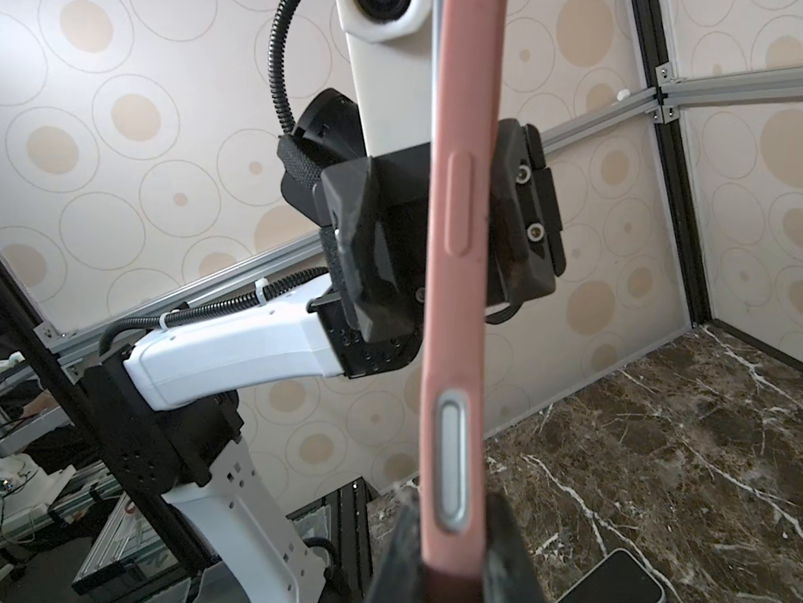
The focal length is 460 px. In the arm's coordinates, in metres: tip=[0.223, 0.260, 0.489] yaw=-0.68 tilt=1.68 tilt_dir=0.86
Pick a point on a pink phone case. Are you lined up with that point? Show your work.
Pink phone case: at (464, 100)
Going straight down, the gripper lands: below the picture
Offset right in the picture ~ 0.024 m
Offset up in the picture ~ 0.016 m
Picture right, in the arm's axes = (cos(yaw), sin(yaw)) = (cos(-0.68), sin(-0.68)) = (0.778, -0.629)
Picture up, in the arm's axes = (-sin(yaw), cos(yaw)) = (0.629, 0.778)
Move = offset right * picture right + offset up * picture up = 0.024 * (0.778, -0.629) + 0.016 * (0.629, 0.778) = (0.029, -0.003) m
New position = tip + move = (0.223, 0.260) + (0.029, -0.003) = (0.252, 0.257) m
Distance to move = sqrt(0.029**2 + (-0.003)**2) = 0.029 m
Lined up (within 0.02 m)? 0.029 >= 0.02, so no
